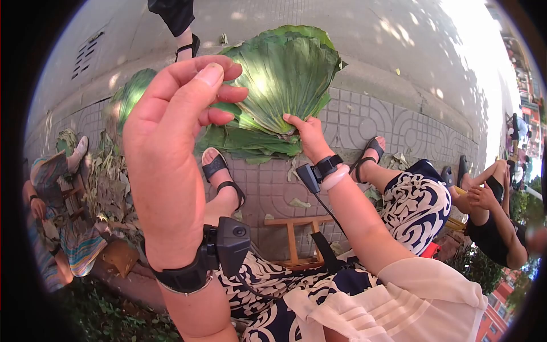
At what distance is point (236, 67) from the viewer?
0.116 metres

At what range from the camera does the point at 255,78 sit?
0.373 metres

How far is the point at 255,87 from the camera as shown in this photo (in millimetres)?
382

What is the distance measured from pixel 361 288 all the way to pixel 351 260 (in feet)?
0.687

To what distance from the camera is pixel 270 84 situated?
0.381 meters

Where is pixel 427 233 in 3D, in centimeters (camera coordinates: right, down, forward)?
(27.9, 11.5, 25.7)

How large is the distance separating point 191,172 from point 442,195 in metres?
0.383

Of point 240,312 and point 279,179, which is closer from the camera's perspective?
point 240,312

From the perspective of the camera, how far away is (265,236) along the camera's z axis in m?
0.729

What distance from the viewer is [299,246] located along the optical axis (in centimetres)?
77.6

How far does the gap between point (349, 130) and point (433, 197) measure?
48.3cm

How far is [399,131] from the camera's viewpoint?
0.714 meters

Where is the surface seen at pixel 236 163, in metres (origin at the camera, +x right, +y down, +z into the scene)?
(-0.197, -0.047, 0.626)

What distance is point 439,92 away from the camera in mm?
777

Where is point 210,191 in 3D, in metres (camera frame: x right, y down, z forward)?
(-0.307, 0.057, 0.628)

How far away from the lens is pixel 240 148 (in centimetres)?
60.3

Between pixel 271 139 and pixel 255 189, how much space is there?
210 mm

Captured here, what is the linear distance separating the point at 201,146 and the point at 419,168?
0.680 meters

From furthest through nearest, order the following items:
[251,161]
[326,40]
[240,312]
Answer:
[251,161]
[326,40]
[240,312]

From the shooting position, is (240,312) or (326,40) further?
(326,40)

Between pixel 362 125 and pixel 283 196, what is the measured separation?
17.43 inches

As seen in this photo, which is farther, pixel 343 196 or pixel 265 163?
pixel 265 163

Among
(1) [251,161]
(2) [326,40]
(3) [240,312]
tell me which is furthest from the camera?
(1) [251,161]
